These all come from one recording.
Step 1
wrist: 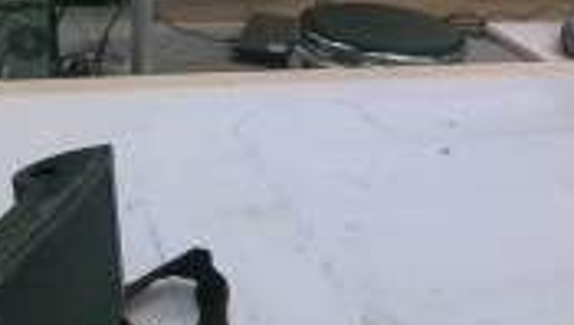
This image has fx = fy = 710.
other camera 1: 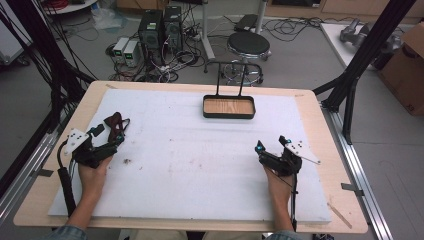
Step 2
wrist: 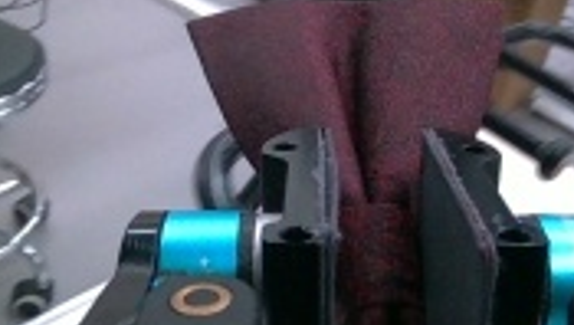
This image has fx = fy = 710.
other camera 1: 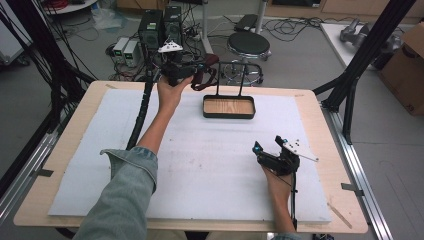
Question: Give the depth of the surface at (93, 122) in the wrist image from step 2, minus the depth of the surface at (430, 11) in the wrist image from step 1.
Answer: -1.28 metres.

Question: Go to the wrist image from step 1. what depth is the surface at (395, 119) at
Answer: 0.37 metres.

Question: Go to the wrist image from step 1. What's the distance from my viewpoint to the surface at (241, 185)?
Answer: 0.29 metres.

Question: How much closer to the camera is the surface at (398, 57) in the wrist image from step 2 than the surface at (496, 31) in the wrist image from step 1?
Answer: 2.67 metres.

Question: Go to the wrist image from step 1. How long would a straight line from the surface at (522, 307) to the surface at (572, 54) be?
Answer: 2.58 metres.

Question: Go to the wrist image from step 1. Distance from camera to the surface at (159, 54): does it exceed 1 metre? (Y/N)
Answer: Y.

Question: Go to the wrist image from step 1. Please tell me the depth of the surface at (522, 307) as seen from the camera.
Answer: 0.24 metres.

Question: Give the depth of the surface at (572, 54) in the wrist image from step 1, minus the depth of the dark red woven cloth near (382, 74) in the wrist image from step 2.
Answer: 2.45 metres.

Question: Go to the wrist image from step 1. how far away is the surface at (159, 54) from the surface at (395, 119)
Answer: 2.03 metres.

